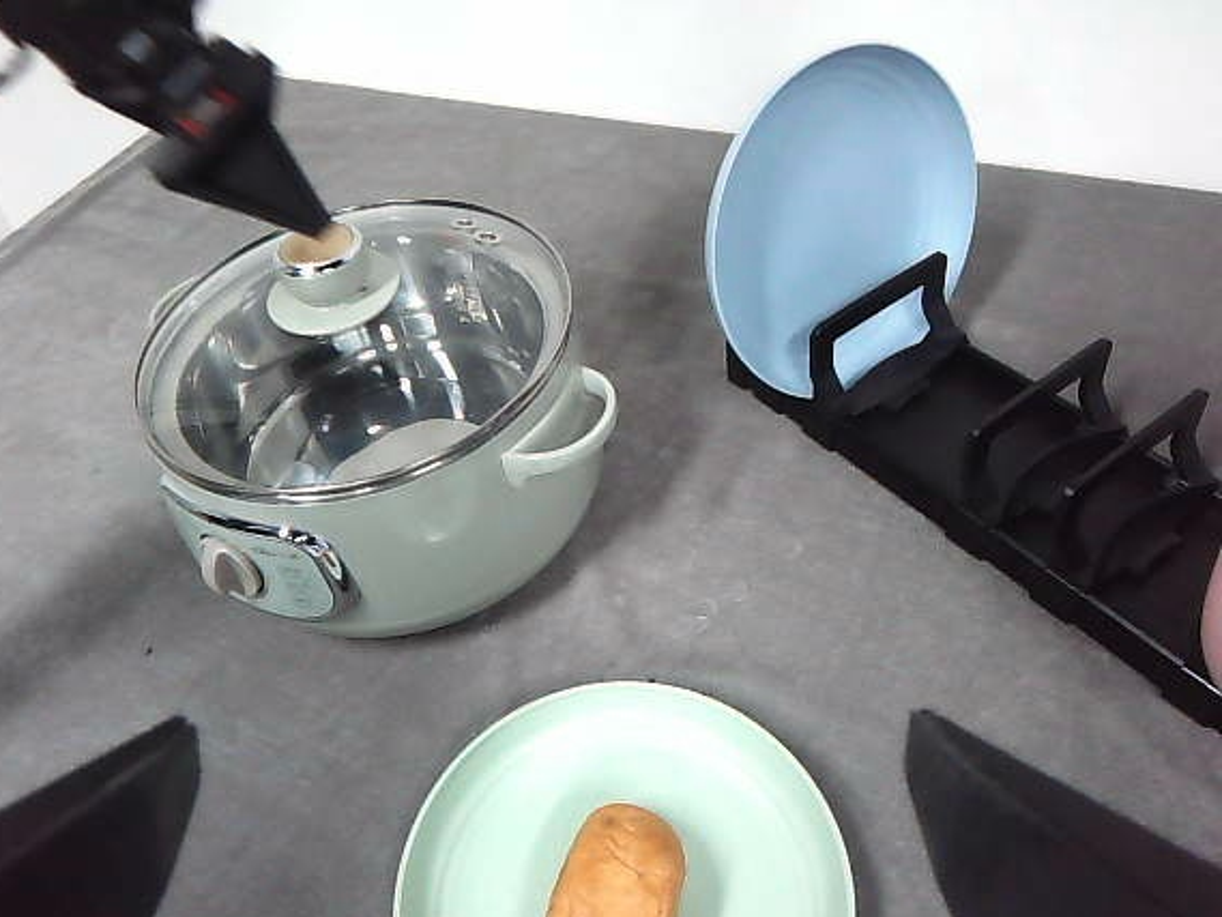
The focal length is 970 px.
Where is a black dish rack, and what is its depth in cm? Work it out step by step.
Position in the image: (1038, 482)
Opposite edges: (965, 549), (1112, 348)
Span in pixels = √((1112 - 965)² + (549 - 348)²) = 249 px
Physical span ≈ 13.3 cm
Depth = focal length · physical span / span in pixels = 970 · 13.3 / 249 = 51.8 cm
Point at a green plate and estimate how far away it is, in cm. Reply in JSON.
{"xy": [765, 913], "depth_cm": 42.8}
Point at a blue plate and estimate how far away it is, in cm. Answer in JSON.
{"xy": [847, 181], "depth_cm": 58.9}
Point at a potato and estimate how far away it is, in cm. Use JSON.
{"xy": [613, 903], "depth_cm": 39.2}
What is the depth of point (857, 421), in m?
0.598
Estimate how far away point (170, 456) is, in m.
0.492
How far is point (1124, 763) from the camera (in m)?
0.453
